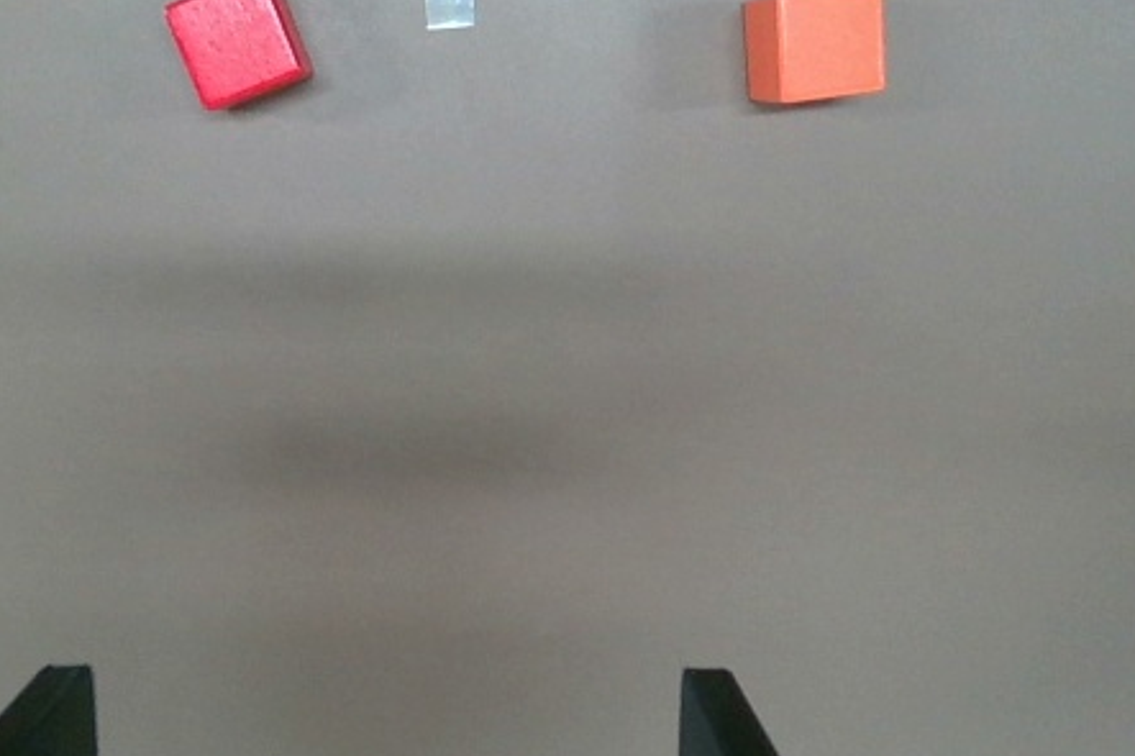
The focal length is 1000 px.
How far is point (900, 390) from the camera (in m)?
0.55
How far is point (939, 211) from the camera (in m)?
0.53
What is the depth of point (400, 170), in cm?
51.1
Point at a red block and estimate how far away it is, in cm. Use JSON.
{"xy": [231, 29], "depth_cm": 44.6}
